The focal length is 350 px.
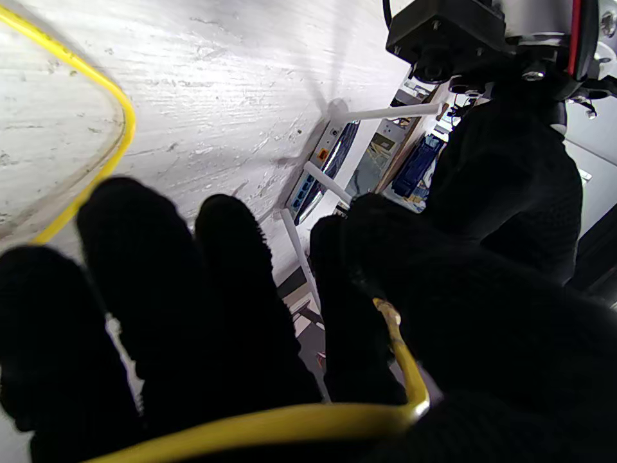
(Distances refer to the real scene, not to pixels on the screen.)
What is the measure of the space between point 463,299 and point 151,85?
19.9cm

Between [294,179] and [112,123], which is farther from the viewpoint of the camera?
[294,179]

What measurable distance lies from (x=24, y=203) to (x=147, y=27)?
4.17 inches

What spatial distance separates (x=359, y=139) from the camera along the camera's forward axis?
74.3cm

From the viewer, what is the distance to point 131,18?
0.16 meters

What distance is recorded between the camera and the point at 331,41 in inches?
14.23

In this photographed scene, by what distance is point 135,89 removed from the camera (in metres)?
0.19

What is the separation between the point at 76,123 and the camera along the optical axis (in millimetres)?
168

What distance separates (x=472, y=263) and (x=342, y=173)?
2.389ft

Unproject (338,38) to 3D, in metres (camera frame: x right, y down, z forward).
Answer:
(0.031, -0.204, 0.373)

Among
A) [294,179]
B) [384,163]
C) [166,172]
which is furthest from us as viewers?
[384,163]

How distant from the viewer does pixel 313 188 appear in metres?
0.54

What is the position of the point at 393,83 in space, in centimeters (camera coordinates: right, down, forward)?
(16.7, -29.2, 70.1)

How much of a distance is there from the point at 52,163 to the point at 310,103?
292mm

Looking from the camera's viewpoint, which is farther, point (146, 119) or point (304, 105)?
point (304, 105)

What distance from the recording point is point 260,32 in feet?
0.83

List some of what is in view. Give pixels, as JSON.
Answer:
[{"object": "cable", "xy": [408, 361]}]

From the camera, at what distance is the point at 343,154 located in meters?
0.58
